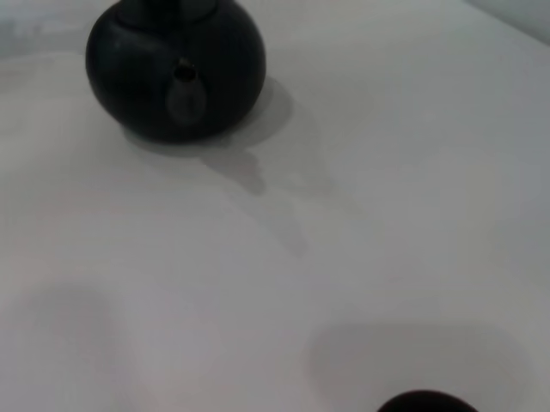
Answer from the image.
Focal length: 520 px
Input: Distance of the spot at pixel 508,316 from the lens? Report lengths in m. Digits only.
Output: 0.272
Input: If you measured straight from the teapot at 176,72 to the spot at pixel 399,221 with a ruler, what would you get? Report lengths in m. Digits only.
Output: 0.161
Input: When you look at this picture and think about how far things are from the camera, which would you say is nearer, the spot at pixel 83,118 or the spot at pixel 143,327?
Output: spot at pixel 143,327
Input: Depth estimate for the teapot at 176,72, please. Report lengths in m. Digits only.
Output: 0.299
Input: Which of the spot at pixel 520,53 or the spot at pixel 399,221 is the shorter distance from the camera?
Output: spot at pixel 399,221
